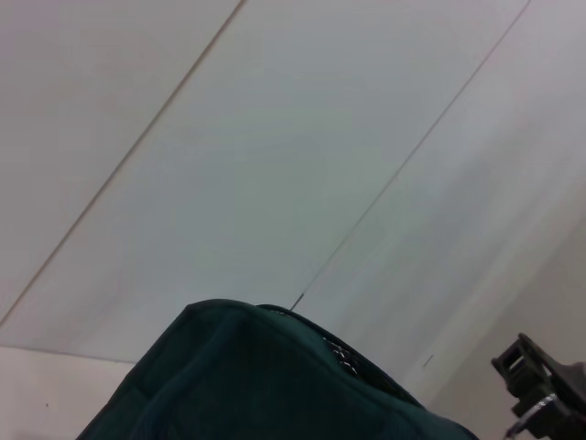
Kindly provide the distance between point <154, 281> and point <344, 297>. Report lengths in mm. distance from point <154, 281> to point <344, 297> is roughly 369 millimeters
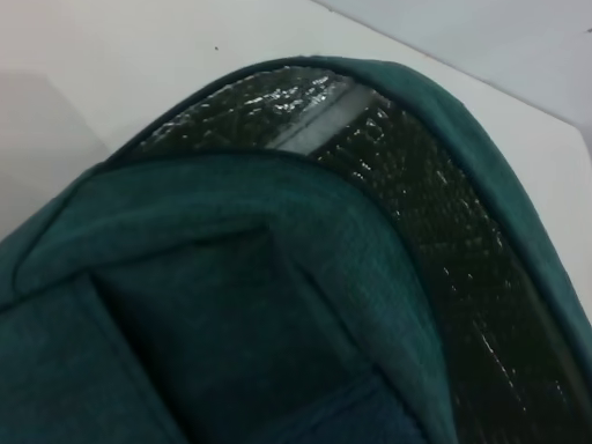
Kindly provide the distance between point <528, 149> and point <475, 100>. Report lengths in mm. distance from point <528, 149> to point <475, 100> is roughly 113 millimeters
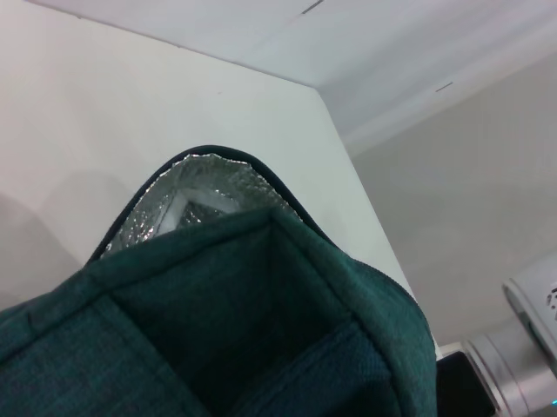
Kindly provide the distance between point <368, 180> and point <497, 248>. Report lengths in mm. distance from point <368, 180> to point <497, 248> is roughly 382 millimeters
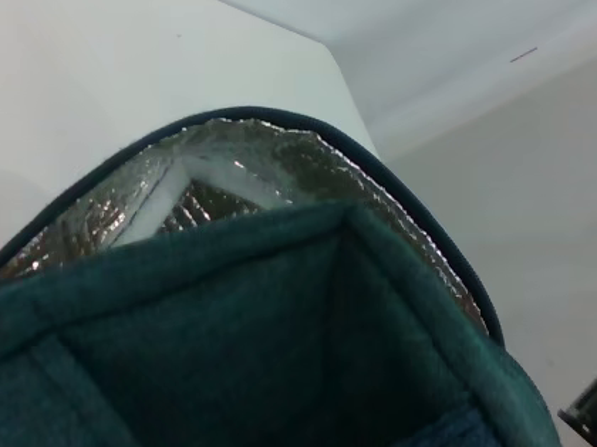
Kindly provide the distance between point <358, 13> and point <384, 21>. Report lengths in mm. distance from point <358, 13> to point <384, 21> is roughly 51 millimeters
